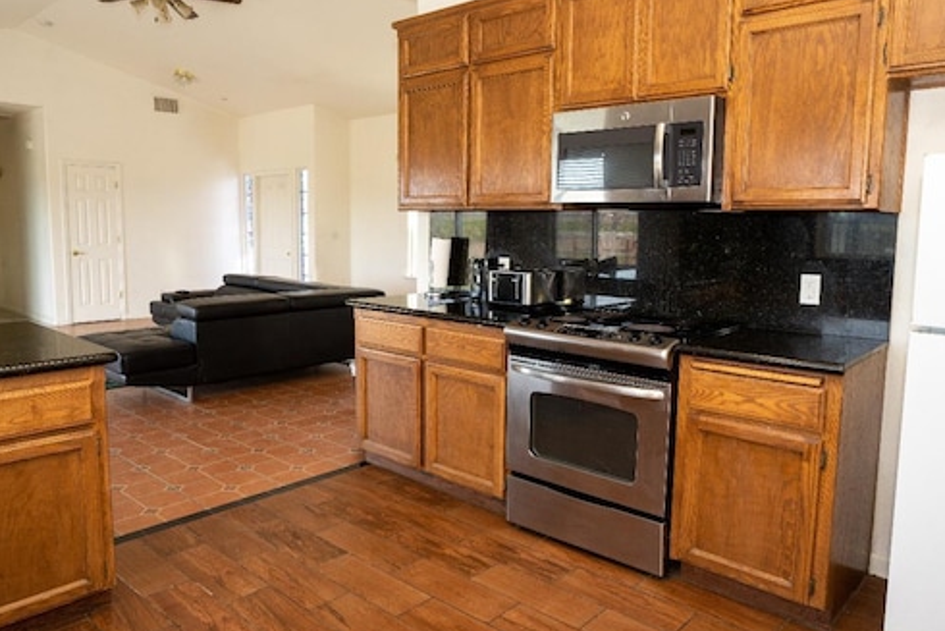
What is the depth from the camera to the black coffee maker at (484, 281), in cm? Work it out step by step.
Opposite edges: (486, 257), (486, 301)
True size parallel to the image plane ≈ 24.3 cm
Apparent size = 301 - 257 = 44 px
Focal length ≈ 670 px
Distance = focal length * true size / apparent size = 670 * 24.3 / 44 = 370.0 cm
